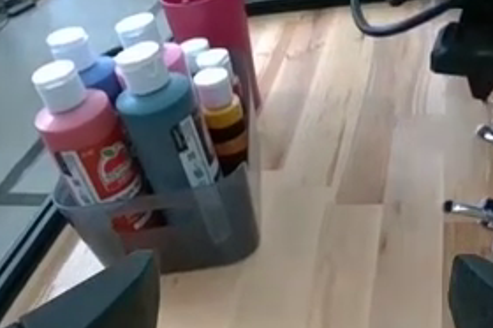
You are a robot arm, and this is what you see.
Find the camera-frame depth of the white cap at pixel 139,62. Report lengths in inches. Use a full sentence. From the lens, the white cap at pixel 139,62 is about 13.3in away.
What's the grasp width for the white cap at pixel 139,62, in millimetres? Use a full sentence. A gripper closing on the white cap at pixel 139,62 needs an opening of about 25mm.
